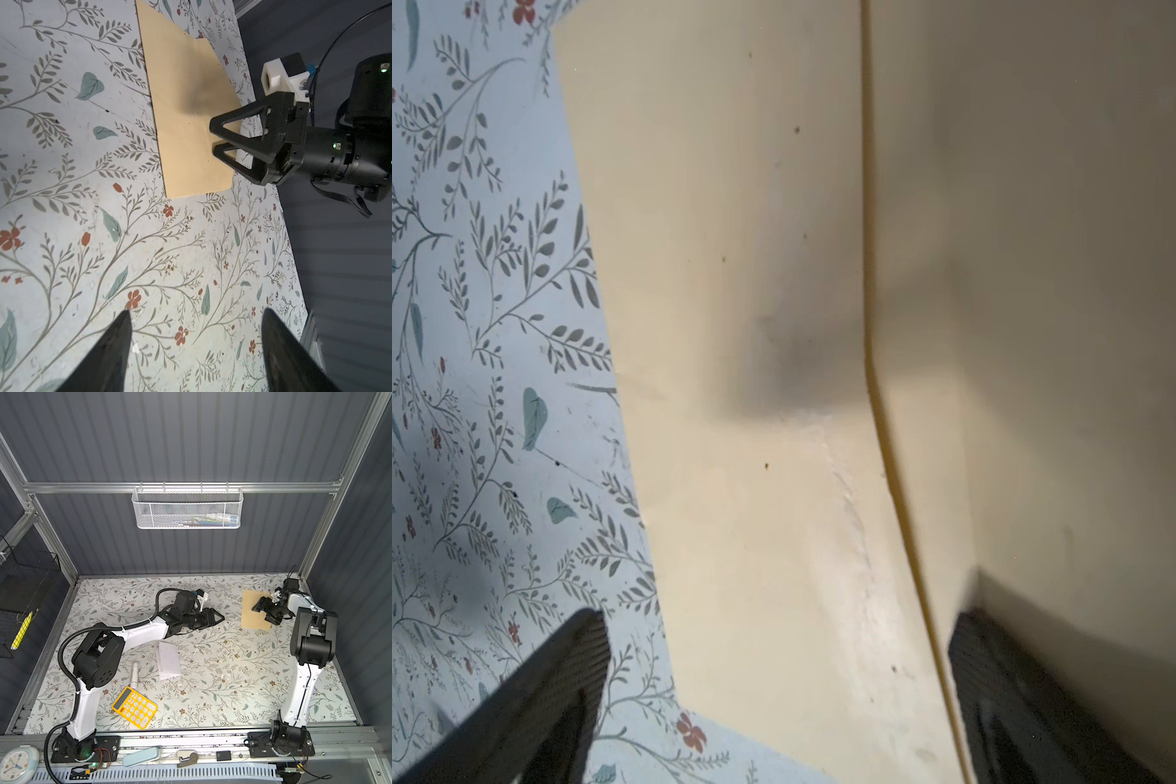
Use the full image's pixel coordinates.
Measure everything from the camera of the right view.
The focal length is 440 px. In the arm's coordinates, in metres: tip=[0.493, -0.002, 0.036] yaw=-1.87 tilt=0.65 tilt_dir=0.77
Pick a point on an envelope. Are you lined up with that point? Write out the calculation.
Envelope: pixel (752, 273)
Spot straight below the gripper: (831, 572)
Error right in the picture ≈ -0.023 m
Error up in the picture ≈ 0.072 m
Picture right, in the arm's axes = (cos(yaw), sin(yaw)) = (cos(-1.87), sin(-1.87)) = (-0.295, -0.956)
Picture up, in the arm's axes = (-sin(yaw), cos(yaw)) = (0.956, -0.295)
Move = error right × picture right + error up × picture up = -0.023 × (-0.295, -0.956) + 0.072 × (0.956, -0.295) = (0.076, 0.001) m
Goal = tip + move = (0.493, -0.002) + (0.076, 0.001) = (0.569, -0.001) m
Distance to move = √(0.076² + 0.001²) = 0.076 m
Lined up (within 0.02 m)? 0.076 ≥ 0.02, so no
